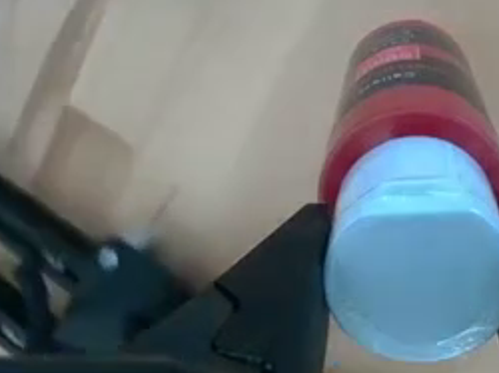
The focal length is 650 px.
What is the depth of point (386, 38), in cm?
15.2
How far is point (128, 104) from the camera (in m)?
0.32
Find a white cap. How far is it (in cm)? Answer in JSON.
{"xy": [418, 264], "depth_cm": 8.7}
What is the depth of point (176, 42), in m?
0.31
